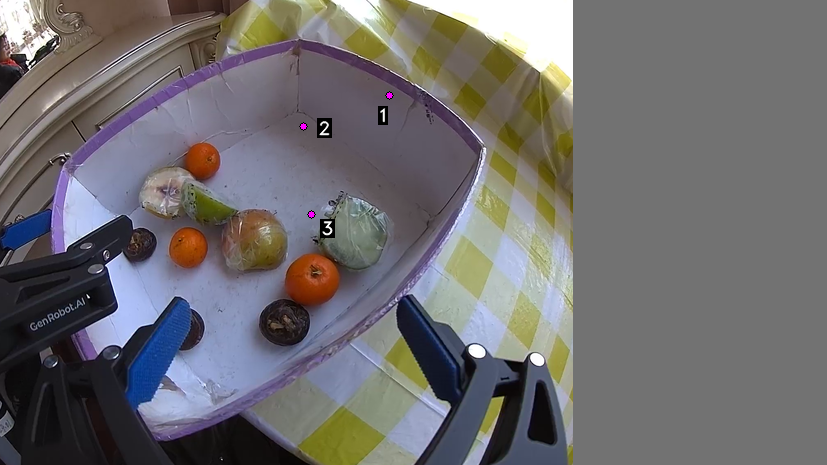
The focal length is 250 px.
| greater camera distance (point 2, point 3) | Point 2. |
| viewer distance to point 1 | 0.215 m. |
